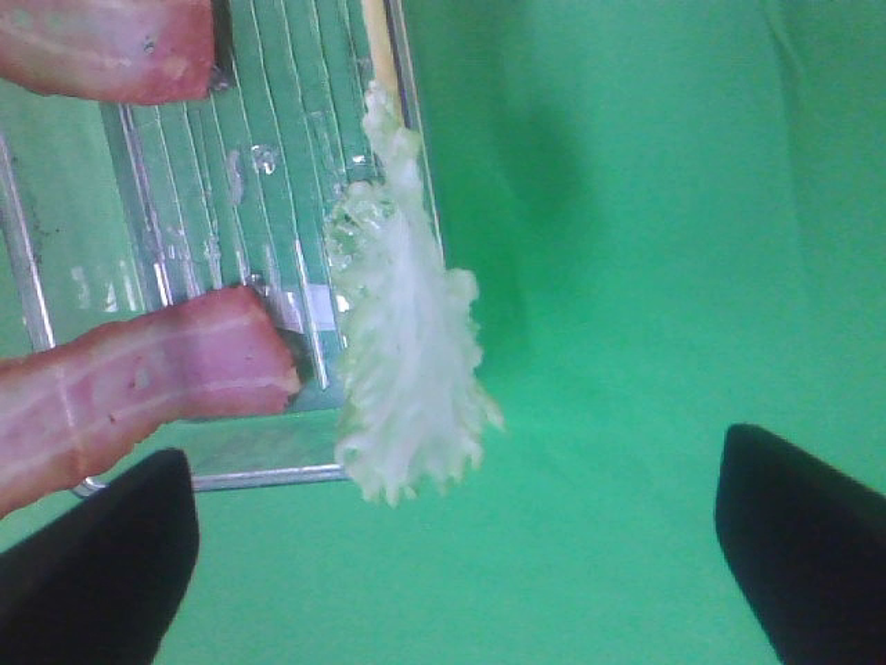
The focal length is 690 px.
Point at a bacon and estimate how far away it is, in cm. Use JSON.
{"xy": [80, 401], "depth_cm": 22.6}
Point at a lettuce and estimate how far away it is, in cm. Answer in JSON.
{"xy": [417, 412], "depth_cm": 17.8}
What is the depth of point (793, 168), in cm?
21.9
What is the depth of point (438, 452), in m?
0.169
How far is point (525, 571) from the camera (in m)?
0.257
